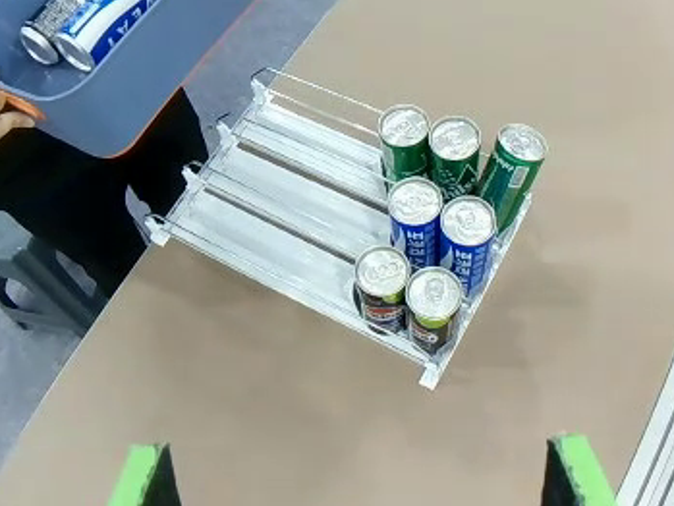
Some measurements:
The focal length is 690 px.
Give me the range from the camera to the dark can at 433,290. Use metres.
0.622 m
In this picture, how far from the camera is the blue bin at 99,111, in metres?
0.547 m
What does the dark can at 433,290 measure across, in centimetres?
4.5 cm
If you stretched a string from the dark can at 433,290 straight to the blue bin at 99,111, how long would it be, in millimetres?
332 mm
